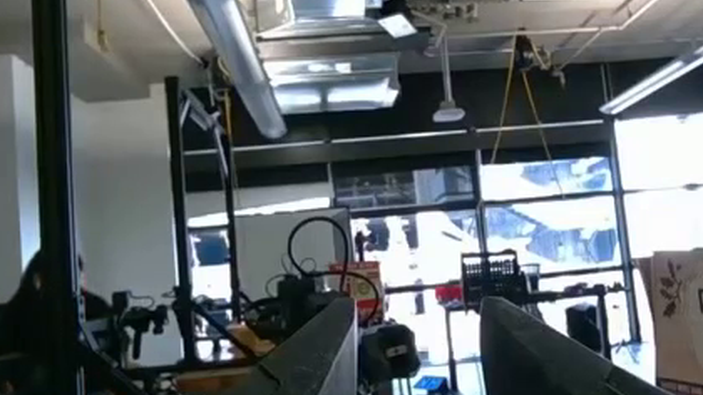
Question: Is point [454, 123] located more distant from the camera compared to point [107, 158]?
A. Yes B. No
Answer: A

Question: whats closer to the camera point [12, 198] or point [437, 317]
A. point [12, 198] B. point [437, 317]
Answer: A

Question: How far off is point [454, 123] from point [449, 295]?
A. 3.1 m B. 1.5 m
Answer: B

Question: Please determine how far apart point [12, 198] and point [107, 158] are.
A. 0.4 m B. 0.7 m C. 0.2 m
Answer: B

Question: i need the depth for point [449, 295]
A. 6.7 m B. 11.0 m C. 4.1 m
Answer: C

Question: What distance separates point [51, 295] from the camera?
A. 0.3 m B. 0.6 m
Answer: B

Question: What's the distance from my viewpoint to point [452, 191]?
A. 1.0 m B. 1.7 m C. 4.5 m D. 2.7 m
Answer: C

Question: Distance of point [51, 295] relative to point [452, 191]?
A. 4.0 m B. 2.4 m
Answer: A

